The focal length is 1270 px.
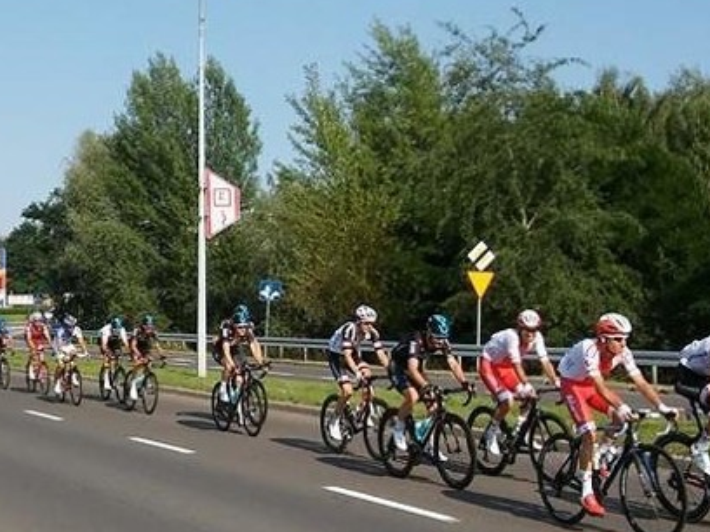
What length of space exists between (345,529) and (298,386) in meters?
17.4

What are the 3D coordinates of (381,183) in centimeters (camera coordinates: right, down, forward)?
(115, -353, 5426)

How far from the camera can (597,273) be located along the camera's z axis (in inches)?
1630

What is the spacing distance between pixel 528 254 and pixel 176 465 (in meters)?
27.0

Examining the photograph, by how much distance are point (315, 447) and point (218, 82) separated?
2054 inches

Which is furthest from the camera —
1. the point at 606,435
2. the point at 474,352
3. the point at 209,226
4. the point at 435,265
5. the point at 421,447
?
the point at 435,265

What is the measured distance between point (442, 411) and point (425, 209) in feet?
110

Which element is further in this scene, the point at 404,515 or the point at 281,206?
the point at 281,206

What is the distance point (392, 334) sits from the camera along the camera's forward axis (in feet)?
160

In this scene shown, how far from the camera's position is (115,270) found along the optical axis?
61.6 m

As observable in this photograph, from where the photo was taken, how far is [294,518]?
11007mm

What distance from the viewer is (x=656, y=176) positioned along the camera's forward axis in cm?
4753

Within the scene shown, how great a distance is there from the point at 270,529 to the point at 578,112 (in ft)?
114

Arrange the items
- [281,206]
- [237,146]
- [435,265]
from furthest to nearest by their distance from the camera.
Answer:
[237,146] → [281,206] → [435,265]

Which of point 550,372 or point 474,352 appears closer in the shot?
point 550,372

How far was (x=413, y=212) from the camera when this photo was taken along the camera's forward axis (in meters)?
48.9

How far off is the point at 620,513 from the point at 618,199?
36.8m

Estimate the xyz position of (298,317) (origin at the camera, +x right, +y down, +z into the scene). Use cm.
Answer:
(-240, 218, 5367)

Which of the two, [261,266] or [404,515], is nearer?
[404,515]

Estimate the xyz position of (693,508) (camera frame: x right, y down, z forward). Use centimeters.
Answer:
(277, 199, 1039)

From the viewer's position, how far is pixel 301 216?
52.6 meters

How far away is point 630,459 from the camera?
10150 millimetres

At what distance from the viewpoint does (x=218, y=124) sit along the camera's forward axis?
67.2m
